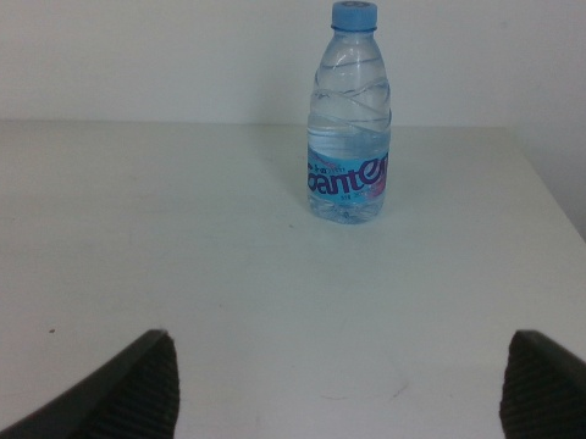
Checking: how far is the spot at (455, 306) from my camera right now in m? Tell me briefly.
0.367 m from the camera.

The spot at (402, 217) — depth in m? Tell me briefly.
Estimated at 0.467 m.

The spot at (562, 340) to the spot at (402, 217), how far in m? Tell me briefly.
Just about 0.168 m.

